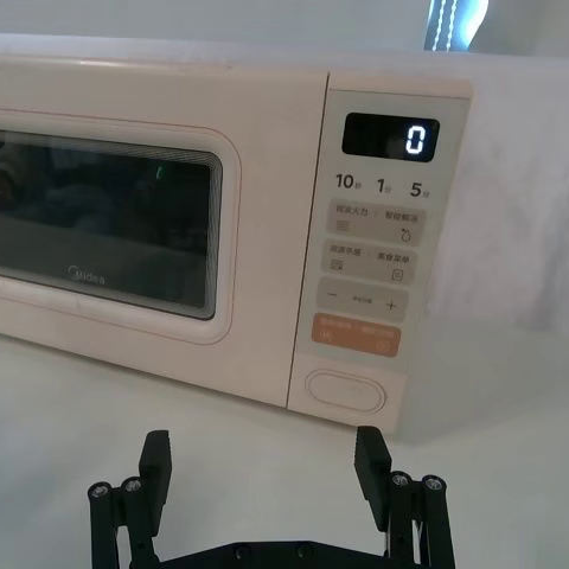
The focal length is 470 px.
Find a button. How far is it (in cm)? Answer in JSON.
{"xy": [332, 388], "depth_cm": 33.9}
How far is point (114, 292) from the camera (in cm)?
38.2
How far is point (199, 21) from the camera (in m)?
0.670
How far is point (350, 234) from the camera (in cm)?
29.8
